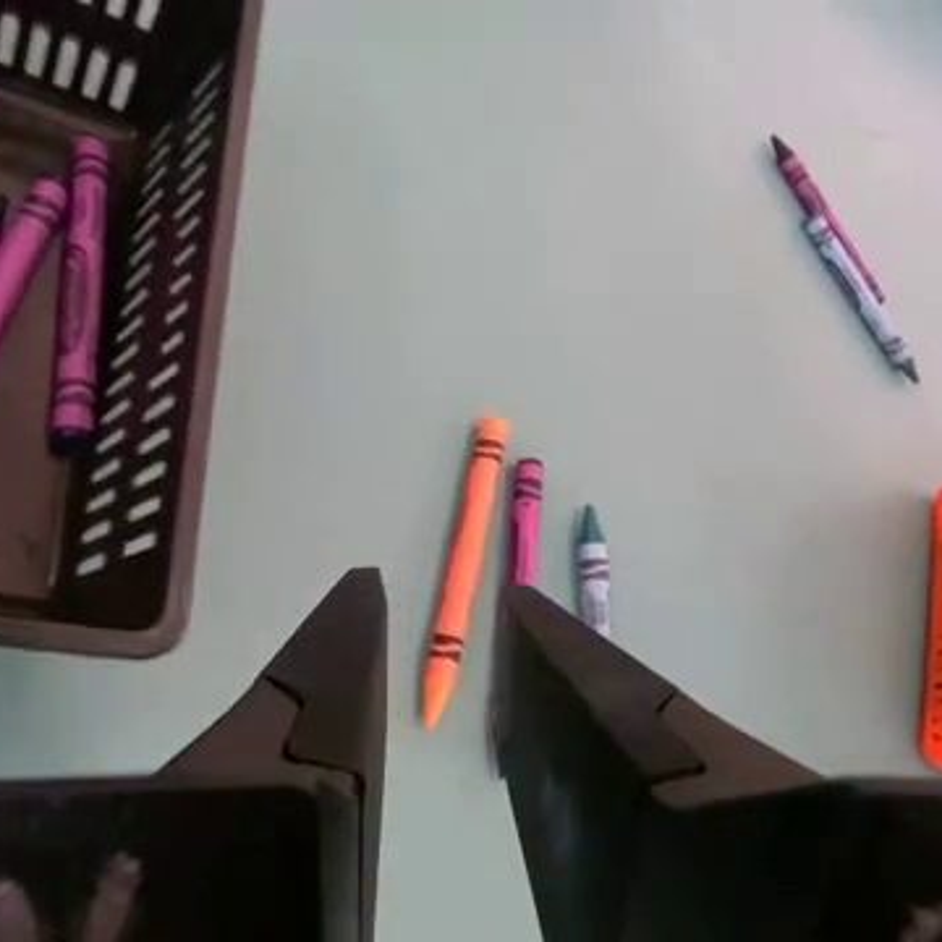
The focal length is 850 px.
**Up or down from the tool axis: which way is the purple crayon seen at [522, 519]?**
Move the gripper down.

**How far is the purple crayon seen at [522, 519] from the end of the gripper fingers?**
Distance is 14.3 centimeters.

